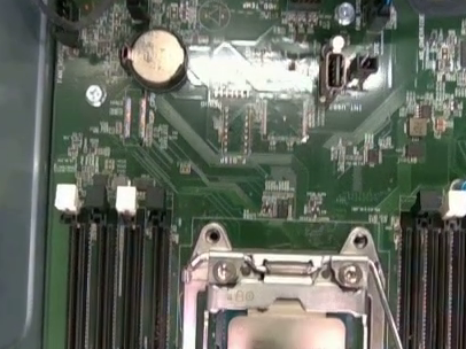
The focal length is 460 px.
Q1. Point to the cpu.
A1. [297, 343]

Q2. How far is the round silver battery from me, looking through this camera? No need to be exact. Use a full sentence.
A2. The round silver battery appears at a camera distance of 17 centimeters.

